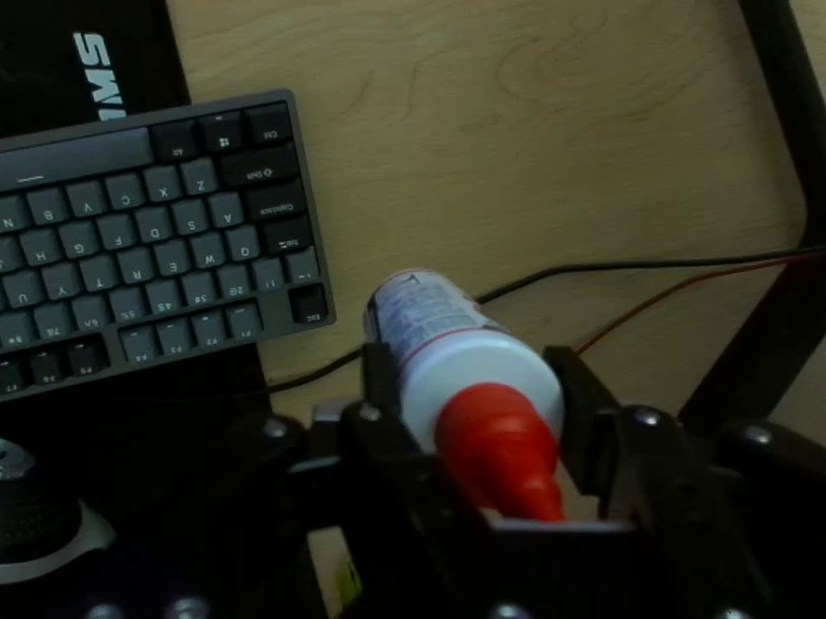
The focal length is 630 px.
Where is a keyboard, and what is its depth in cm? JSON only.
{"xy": [56, 259], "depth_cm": 32.8}
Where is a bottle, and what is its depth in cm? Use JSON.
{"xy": [481, 394], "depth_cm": 14.9}
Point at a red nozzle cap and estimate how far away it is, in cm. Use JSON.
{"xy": [496, 441], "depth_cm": 13.7}
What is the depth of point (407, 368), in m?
0.158
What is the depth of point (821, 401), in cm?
50.6
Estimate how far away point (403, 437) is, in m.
0.117
